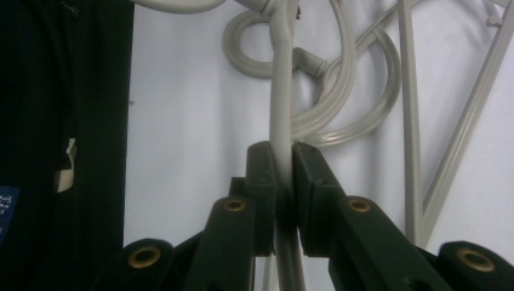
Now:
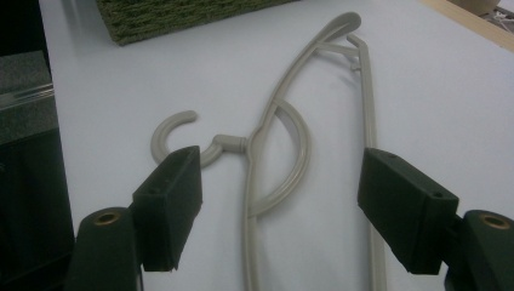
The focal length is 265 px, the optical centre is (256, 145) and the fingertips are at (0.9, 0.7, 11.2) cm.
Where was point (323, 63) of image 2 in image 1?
[449, 3]
